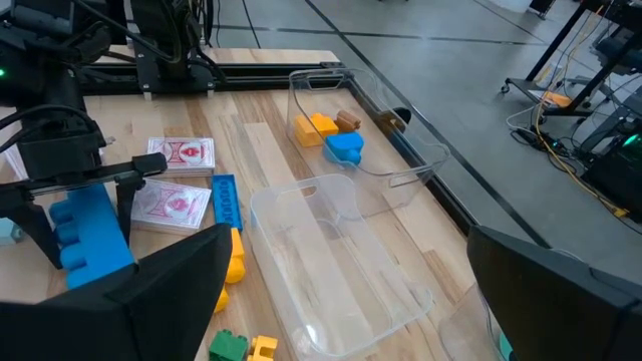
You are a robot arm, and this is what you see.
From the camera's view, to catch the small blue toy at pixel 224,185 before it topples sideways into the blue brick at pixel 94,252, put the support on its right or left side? left
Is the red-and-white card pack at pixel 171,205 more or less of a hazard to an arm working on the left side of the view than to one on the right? more
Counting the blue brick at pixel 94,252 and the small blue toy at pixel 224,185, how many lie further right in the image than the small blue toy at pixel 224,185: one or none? none
